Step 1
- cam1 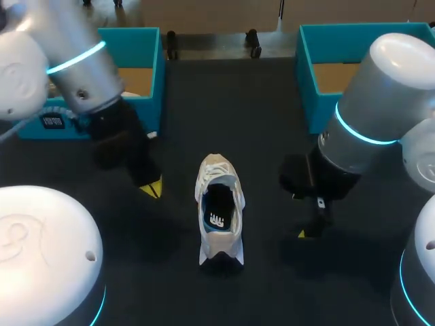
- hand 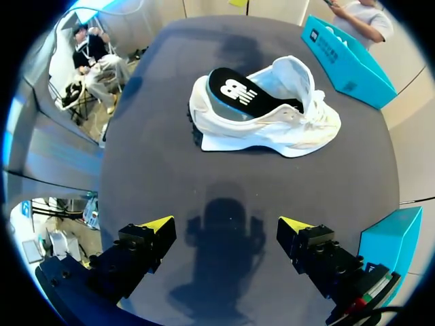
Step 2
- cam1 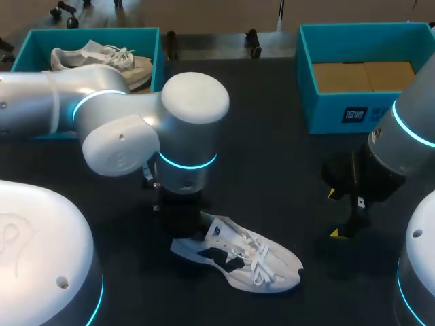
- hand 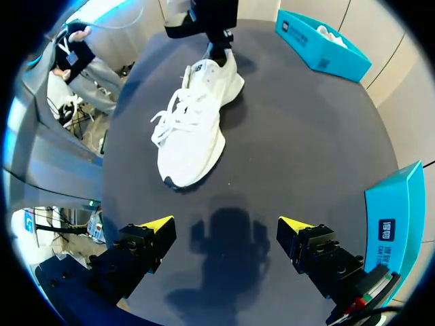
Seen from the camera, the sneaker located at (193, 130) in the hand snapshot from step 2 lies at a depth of 19.8 cm.
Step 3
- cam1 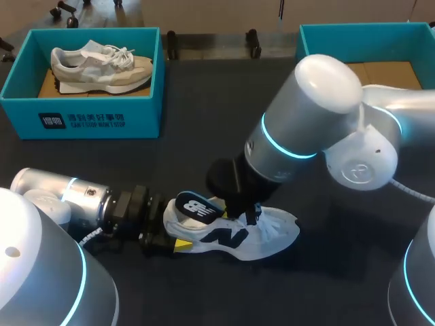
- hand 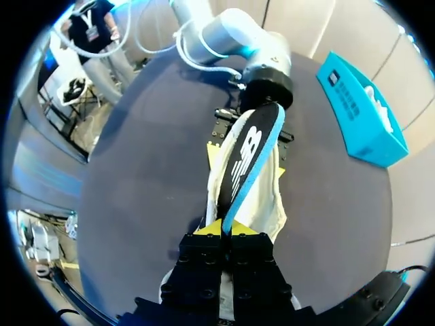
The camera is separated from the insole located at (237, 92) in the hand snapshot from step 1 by 17.1 cm.
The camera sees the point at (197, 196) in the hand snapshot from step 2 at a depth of 24.2 cm.
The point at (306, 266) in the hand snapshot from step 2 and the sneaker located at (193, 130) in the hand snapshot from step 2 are 20.2 cm apart.
